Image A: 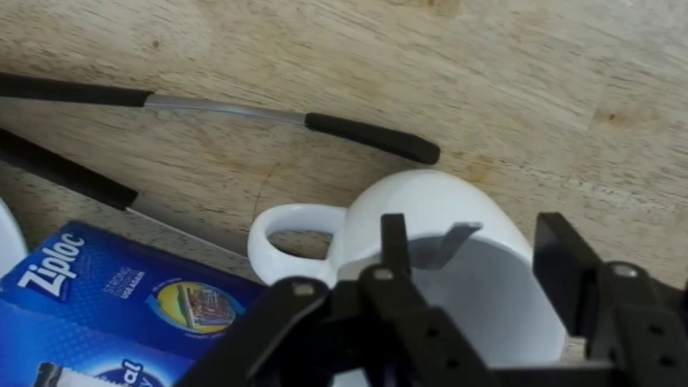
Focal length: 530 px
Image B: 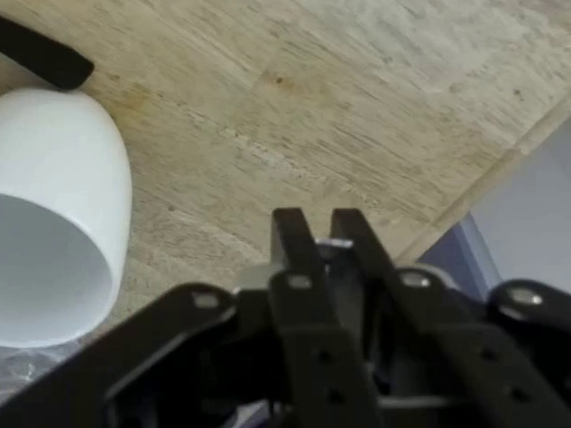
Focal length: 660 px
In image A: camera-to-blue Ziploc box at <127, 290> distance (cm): 26.4
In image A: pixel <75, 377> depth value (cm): 24.5
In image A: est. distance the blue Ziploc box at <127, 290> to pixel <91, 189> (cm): 5.4
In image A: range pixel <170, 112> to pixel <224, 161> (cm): 3.7
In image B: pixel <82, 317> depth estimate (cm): 28.5
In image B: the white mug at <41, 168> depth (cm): 24.7
